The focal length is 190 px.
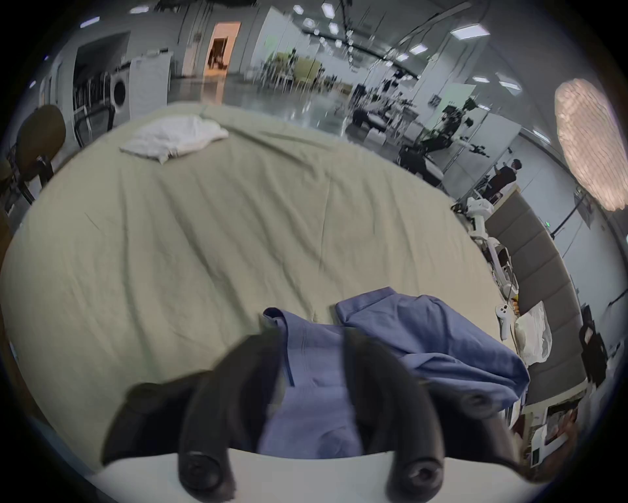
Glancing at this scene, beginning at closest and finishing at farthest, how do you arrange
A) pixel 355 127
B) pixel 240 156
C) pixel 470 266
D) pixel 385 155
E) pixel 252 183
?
pixel 252 183, pixel 240 156, pixel 470 266, pixel 385 155, pixel 355 127

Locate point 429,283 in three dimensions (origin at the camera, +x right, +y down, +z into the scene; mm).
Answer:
(240, 66, 338)

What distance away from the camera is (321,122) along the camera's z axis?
7.973ft

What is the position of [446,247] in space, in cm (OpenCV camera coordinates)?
(39.4, -1.3, 46.1)

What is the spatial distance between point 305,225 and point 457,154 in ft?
12.114

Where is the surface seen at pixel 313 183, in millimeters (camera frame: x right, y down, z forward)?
(-2, -150, 390)

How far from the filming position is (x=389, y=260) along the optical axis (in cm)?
32.8

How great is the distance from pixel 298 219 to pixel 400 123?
4132mm

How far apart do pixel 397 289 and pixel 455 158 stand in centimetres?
360.9

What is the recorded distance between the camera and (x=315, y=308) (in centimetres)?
22.8

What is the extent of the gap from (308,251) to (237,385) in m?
0.228

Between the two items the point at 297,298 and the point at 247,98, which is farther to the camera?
the point at 247,98

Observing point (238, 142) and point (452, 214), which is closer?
point (238, 142)

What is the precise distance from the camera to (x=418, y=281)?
0.327m

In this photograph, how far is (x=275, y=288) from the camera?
225 millimetres

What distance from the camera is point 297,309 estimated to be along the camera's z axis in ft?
0.717

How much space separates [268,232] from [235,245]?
0.054 meters

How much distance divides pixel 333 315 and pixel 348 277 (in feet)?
0.218

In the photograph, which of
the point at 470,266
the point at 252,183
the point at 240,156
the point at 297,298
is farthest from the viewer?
the point at 470,266

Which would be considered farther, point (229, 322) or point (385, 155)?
point (385, 155)

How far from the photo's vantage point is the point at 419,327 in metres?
0.229

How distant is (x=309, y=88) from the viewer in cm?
432.4

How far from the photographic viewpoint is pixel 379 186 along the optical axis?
50.8 cm
